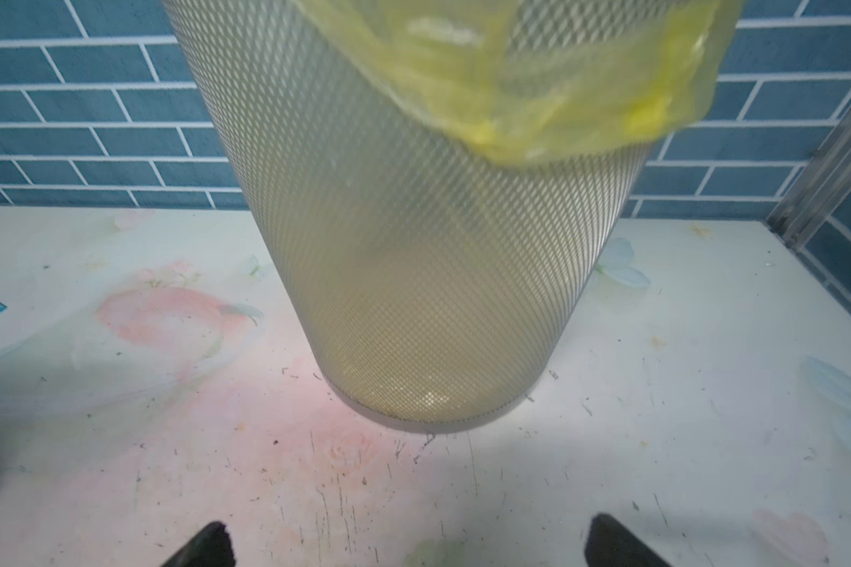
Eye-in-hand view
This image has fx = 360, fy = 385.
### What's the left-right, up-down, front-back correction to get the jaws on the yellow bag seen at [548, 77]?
1.5 inches to the right, 4.0 inches up and 2.1 inches forward

